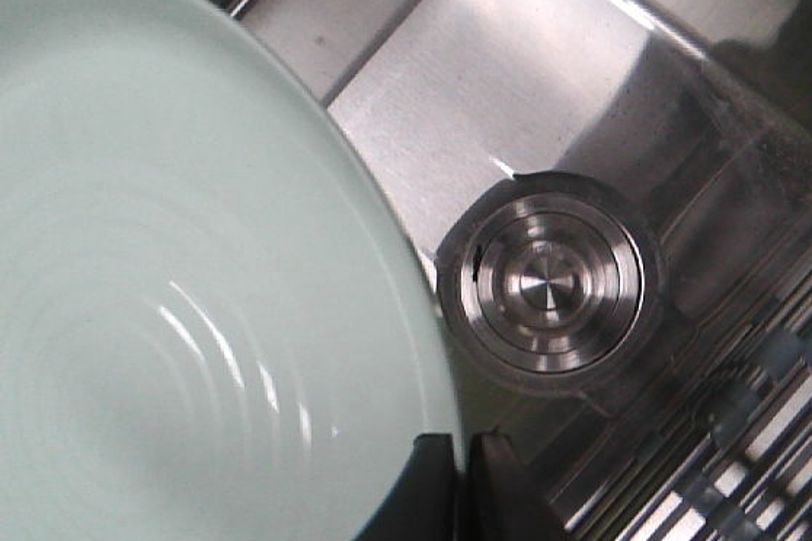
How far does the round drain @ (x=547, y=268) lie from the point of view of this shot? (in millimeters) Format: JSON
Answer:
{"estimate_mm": 437}
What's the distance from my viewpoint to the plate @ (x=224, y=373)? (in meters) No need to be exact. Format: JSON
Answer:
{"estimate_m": 0.15}
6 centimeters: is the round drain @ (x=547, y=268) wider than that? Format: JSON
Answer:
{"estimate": true}
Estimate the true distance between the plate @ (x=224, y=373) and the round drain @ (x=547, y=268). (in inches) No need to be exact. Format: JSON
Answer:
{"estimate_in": 12}
